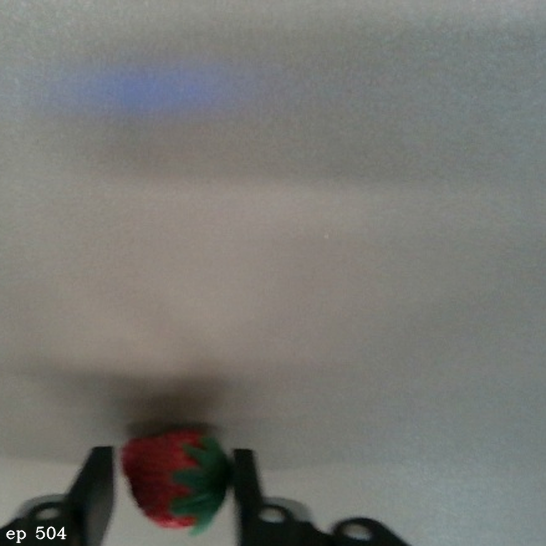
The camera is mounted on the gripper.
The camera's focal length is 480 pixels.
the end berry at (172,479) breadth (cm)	3.0
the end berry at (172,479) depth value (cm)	14.0
